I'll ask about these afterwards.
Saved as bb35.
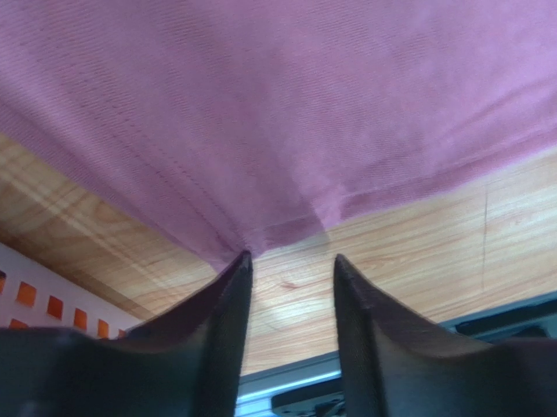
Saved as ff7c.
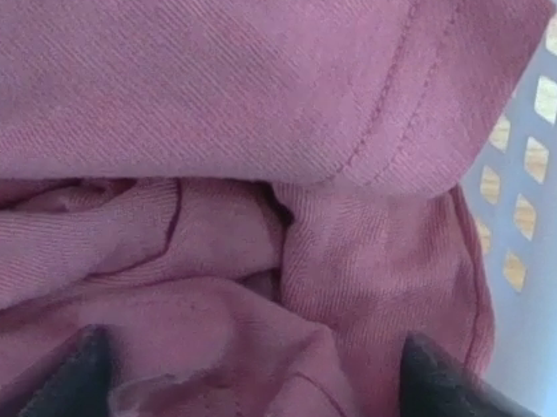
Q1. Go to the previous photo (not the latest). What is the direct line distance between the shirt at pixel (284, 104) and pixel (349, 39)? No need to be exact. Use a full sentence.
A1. Taking depth into account, the shirt at pixel (284, 104) and pixel (349, 39) are 24 mm apart.

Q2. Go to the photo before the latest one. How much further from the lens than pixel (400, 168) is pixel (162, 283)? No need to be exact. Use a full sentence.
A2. The depth gap between pixel (400, 168) and the farther pixel (162, 283) is 38 mm.

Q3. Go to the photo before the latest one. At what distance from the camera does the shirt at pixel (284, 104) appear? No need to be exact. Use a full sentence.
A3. In camera coordinates, the shirt at pixel (284, 104) has a depth of 103 mm.

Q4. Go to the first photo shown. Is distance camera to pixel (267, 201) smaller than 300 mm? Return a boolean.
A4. True

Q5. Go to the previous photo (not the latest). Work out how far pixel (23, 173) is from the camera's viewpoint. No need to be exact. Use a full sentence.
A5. The camera sees pixel (23, 173) at a depth of 113 mm.

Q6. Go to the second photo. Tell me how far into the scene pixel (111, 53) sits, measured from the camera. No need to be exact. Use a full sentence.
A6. Pixel (111, 53) lies at roughly 117 mm from the camera.

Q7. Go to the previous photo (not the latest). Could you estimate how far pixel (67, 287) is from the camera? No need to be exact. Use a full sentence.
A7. The depth of pixel (67, 287) is 137 mm.

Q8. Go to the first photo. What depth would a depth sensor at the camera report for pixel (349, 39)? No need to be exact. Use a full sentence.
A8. Pixel (349, 39) sits 91 mm from the camera.

